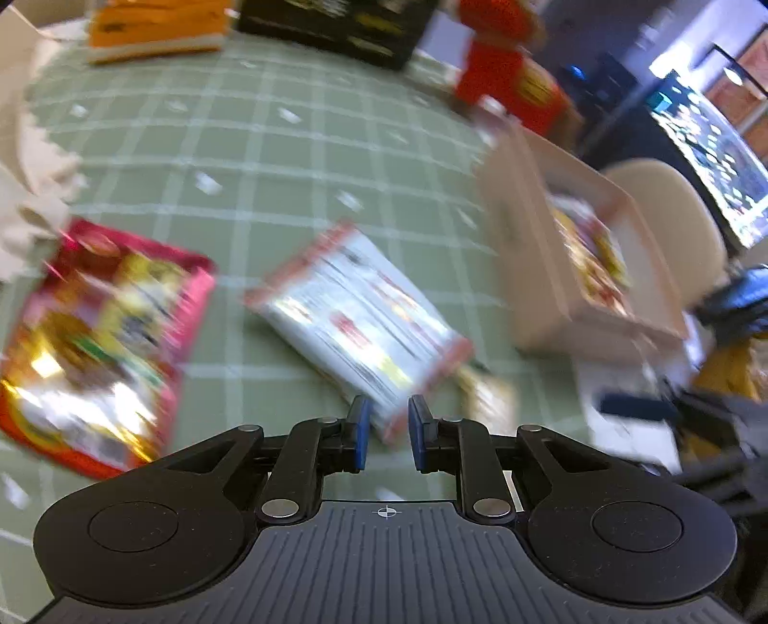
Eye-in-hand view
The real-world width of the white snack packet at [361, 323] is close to 10.0 cm.
